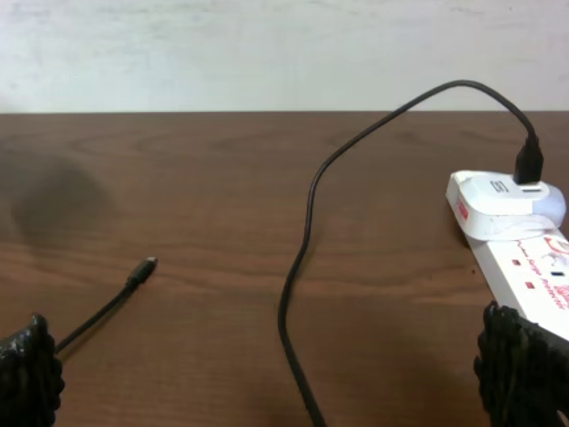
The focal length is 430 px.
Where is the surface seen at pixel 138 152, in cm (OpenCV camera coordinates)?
(-17.9, -7.5, 51.4)

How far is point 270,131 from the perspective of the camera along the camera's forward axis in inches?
21.78

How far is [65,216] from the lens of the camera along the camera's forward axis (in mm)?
407

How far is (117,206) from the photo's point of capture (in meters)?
0.42

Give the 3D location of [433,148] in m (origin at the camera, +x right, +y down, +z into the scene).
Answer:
(0.172, -0.076, 0.502)

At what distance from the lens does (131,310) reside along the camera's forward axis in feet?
1.01

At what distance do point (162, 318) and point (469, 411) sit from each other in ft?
0.66

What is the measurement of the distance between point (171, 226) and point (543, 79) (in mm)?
509

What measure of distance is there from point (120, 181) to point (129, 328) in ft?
0.70

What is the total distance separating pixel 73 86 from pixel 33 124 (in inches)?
3.14

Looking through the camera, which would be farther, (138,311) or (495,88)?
(495,88)

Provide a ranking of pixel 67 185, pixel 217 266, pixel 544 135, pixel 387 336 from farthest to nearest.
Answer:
pixel 544 135 > pixel 67 185 > pixel 217 266 > pixel 387 336

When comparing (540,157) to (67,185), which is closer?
(540,157)

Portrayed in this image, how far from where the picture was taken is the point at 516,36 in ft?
1.76

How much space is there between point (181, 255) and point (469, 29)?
0.45 m

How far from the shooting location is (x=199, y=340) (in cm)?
28.6

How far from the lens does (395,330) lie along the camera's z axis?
0.29 metres

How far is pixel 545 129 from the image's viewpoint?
1.745 feet

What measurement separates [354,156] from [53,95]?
45.2 cm

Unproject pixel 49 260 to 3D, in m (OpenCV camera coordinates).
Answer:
(-0.201, 0.040, 0.354)

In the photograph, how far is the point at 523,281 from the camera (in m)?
0.29

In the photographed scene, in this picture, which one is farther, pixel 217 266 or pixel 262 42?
pixel 262 42

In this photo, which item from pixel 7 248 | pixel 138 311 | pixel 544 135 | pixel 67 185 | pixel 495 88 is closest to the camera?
pixel 138 311
